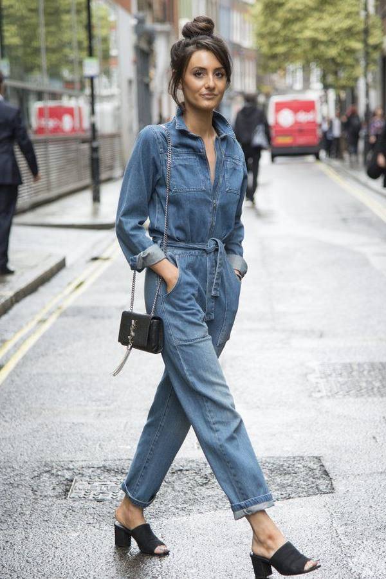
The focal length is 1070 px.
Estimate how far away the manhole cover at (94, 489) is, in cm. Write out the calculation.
Edge pixels: (70, 488), (121, 492)
True size ≈ 22.6 cm
Size in pixels = √((121 - 70)² + (492 - 488)²) = 51 px
Depth = focal length · true size / size in pixels = 1070 · 22.6 / 51 = 474.2 cm
